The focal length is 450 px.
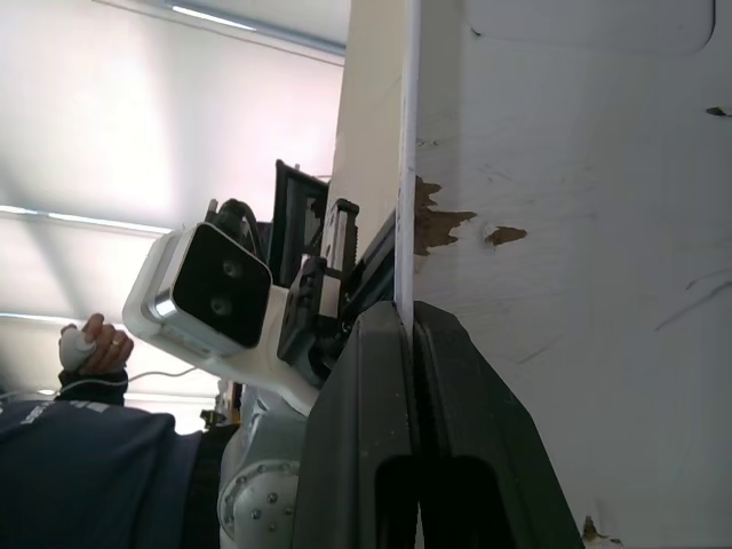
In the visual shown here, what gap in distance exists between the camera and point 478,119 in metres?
0.13

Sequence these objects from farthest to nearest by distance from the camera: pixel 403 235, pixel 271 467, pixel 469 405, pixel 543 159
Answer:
pixel 271 467
pixel 543 159
pixel 403 235
pixel 469 405

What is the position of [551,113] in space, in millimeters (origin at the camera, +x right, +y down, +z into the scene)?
(56, -47, 131)

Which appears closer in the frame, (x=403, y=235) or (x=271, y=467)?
(x=403, y=235)

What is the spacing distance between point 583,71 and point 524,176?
4.1cm

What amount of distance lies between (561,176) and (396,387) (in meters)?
0.09

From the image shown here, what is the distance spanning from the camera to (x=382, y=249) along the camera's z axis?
118mm

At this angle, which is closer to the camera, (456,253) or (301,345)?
(456,253)

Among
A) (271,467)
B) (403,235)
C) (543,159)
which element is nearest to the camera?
(403,235)

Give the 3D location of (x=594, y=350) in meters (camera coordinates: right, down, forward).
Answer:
(0.060, 0.020, 0.115)

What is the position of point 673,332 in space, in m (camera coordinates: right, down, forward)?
(0.084, 0.016, 0.119)

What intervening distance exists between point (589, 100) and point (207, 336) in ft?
0.48

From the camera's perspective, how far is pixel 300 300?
16.4cm

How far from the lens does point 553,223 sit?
0.405 feet

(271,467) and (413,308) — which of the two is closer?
(413,308)

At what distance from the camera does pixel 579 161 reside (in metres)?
0.13

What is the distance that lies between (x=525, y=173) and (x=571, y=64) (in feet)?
0.13

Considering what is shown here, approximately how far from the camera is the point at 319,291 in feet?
0.53

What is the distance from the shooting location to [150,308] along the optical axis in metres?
0.15

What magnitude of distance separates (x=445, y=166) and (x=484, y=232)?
2.1 centimetres

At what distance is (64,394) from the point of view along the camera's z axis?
0.88m

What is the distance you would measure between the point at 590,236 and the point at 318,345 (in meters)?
0.09

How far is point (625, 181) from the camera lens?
129 millimetres
